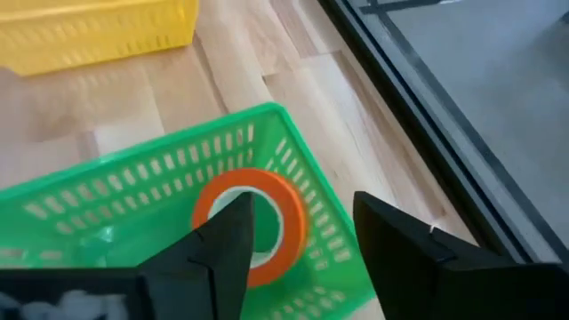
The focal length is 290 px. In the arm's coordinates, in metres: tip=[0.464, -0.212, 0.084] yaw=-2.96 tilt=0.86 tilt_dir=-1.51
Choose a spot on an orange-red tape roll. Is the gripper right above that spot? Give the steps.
Orange-red tape roll: at (247, 179)
Going straight down, the gripper lands at: (292, 233)
Gap right in the image ≈ -0.024 m
Gap up in the image ≈ 0.027 m
Image right, in the arm's axes = (cos(yaw), sin(yaw)) = (cos(-2.96), sin(-2.96)) = (-0.984, -0.181)
Image up, in the arm's axes = (-sin(yaw), cos(yaw)) = (0.181, -0.984)
Move = gap right · image right + gap up · image up = -0.024 · (-0.984, -0.181) + 0.027 · (0.181, -0.984) = (0.029, -0.022) m
New position = tip + move = (0.464, -0.212) + (0.029, -0.022) = (0.493, -0.234) m
Length of the move = √(0.029² + (-0.022)²) = 0.036 m
Lined up (within 0.02 m)? 0.036 ≥ 0.02, so no
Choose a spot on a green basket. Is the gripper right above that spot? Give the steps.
Green basket: at (95, 216)
Going straight down, the gripper lands at: (292, 233)
Gap right in the image ≈ -0.107 m
Gap up in the image ≈ 0.011 m
Image right, in the arm's axes = (cos(yaw), sin(yaw)) = (cos(-2.96), sin(-2.96)) = (-0.984, -0.181)
Image up, in the arm's axes = (-sin(yaw), cos(yaw)) = (0.181, -0.984)
Move = gap right · image right + gap up · image up = -0.107 · (-0.984, -0.181) + 0.011 · (0.181, -0.984) = (0.107, 0.009) m
New position = tip + move = (0.464, -0.212) + (0.107, 0.009) = (0.571, -0.203) m
Length of the move = √(0.107² + 0.009²) = 0.107 m
Lined up (within 0.02 m)? 0.107 ≥ 0.02, so no
